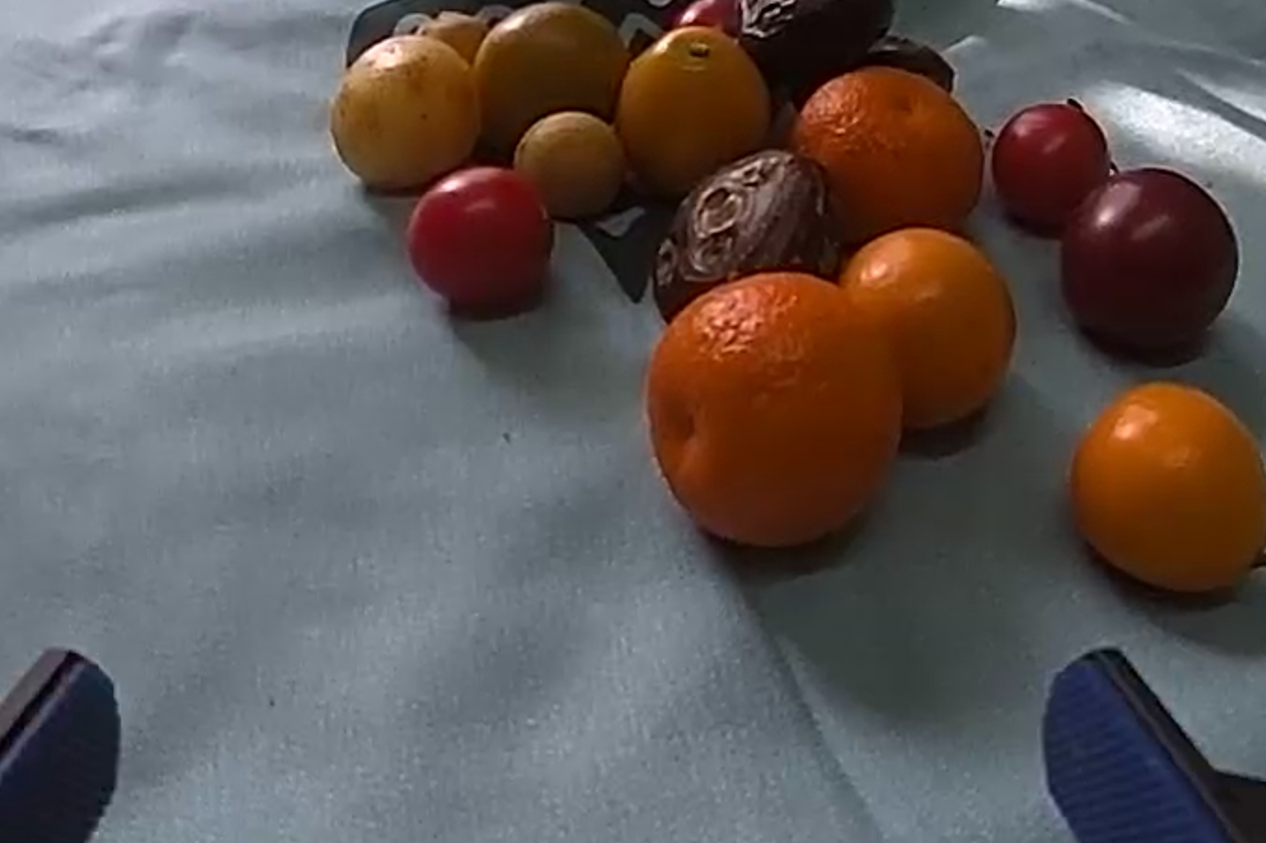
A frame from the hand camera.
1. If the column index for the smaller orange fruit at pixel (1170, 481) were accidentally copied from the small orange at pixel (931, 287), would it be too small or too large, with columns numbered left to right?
Too small
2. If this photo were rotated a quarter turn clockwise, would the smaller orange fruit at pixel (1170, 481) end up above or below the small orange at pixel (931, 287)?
Below
